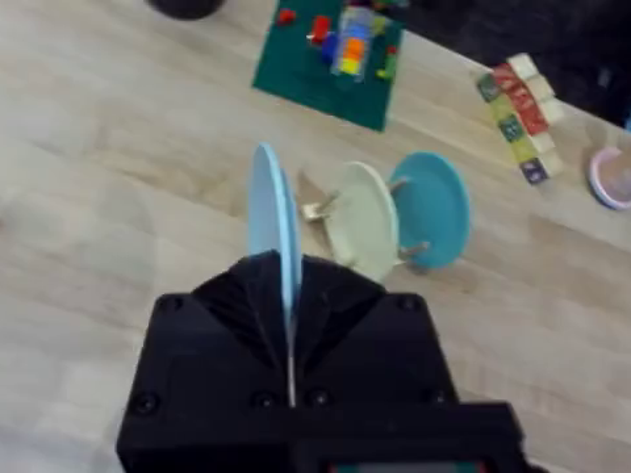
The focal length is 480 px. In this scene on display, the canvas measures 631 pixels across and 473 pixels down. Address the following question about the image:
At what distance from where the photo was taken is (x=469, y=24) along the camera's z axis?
1862mm

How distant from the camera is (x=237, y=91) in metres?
0.520

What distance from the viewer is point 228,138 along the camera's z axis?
1.649 feet

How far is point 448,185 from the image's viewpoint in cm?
44.6

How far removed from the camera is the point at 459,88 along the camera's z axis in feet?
2.017

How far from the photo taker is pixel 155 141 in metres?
0.478

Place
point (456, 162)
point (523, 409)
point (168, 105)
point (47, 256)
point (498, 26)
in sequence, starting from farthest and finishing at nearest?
1. point (498, 26)
2. point (456, 162)
3. point (523, 409)
4. point (168, 105)
5. point (47, 256)

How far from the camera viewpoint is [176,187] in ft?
1.551

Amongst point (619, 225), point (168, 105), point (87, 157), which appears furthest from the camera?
point (619, 225)

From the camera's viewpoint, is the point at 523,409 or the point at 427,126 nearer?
the point at 523,409

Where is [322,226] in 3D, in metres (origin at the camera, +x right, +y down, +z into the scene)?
(0.007, -0.011, 0.511)

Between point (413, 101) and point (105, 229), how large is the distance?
0.381 meters

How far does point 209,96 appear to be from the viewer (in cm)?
50.8

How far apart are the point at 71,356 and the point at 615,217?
25.61 inches

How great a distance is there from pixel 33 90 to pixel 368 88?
35.9 cm

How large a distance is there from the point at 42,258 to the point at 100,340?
92mm

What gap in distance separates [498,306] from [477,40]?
1596 mm

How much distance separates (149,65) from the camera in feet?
1.627

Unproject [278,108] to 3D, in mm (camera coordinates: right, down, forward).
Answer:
(-42, -142, 529)

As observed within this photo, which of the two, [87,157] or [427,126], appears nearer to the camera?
[87,157]

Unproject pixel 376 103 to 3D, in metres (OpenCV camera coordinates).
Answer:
(0.071, -0.157, 0.567)

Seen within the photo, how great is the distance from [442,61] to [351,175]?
0.901 ft

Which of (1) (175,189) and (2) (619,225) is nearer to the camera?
(1) (175,189)
